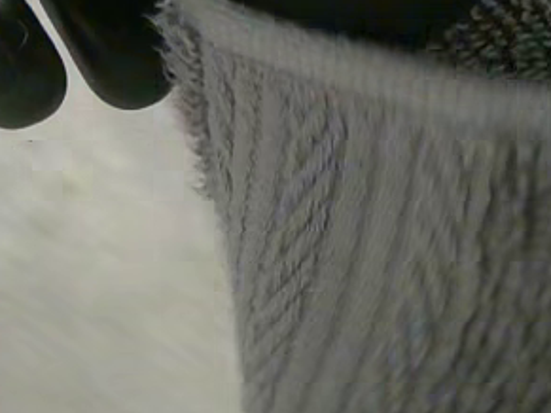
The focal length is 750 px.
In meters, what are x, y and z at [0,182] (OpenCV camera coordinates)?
(-0.236, -0.020, 0.623)

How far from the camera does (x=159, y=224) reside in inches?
24.25

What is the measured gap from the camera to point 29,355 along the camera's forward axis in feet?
1.888

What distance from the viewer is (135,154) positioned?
25.20 inches

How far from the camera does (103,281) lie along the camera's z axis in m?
0.599

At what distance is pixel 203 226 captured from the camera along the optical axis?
607 mm

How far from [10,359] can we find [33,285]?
0.059 m

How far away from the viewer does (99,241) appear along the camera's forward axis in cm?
61.1

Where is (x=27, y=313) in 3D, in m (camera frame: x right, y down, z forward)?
(-0.196, 0.084, 0.587)

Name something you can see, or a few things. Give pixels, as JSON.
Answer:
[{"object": "towel", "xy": [519, 302]}]

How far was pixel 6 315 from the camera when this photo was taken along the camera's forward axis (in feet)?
1.917

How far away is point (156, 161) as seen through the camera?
2.092 ft
